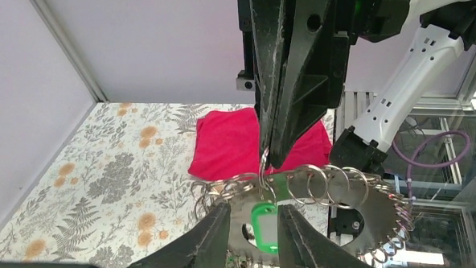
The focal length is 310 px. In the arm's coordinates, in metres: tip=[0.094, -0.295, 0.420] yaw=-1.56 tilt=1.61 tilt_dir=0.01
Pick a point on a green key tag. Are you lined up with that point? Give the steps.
Green key tag: pixel (263, 216)
Going straight down, the gripper lands at: (259, 245)
Gap right in the image ≈ 0.003 m
Gap up in the image ≈ 0.010 m
Image right, in the arm's axes = (cos(yaw), sin(yaw)) = (cos(-1.56), sin(-1.56)) = (0.011, -1.000)
Image up, in the arm's axes = (-sin(yaw), cos(yaw)) = (1.000, 0.011)
Move = gap right * image right + gap up * image up = 0.003 * (0.011, -1.000) + 0.010 * (1.000, 0.011) = (0.010, -0.003) m
Target = tip + move = (0.094, -0.295) + (0.010, -0.003) = (0.104, -0.298) m
Distance to move = sqrt(0.010^2 + (-0.003)^2) = 0.010 m
Lined up (within 0.02 m)? 0.010 < 0.02, so yes
